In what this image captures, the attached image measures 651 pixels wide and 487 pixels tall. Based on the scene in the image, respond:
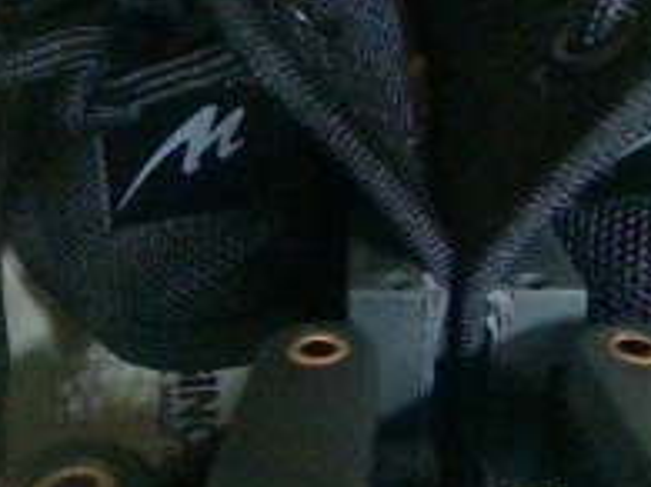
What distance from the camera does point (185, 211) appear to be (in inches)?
3.82

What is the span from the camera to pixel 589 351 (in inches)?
2.86

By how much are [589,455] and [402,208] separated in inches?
1.25

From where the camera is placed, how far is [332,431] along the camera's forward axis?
6.3 cm

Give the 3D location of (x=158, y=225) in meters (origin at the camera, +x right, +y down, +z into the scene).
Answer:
(-0.022, -0.003, 0.097)

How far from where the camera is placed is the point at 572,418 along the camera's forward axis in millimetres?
73

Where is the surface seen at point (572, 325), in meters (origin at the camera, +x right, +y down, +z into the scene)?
(0.028, 0.009, 0.080)

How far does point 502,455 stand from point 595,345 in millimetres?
19

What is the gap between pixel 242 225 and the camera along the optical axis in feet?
0.317

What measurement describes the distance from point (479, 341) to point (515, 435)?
0.012 metres

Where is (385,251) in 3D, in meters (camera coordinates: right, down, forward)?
(0.007, 0.001, 0.084)

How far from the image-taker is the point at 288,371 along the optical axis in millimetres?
71

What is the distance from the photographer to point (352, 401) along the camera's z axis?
67 mm

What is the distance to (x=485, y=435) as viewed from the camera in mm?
83

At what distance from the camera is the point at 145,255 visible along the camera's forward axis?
0.320 feet
